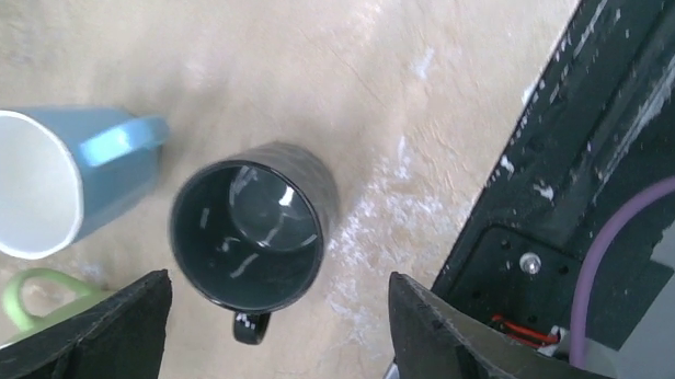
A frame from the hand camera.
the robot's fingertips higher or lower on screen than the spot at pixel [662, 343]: Higher.
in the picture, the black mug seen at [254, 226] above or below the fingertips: Above.
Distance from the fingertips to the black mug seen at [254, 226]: 19.9 centimeters.
